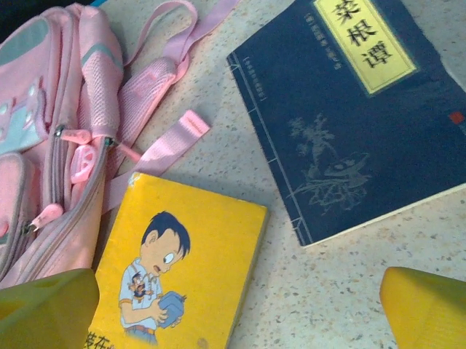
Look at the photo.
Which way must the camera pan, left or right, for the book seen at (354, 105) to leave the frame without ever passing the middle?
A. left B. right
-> A
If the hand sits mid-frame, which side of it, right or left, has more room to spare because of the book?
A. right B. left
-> B
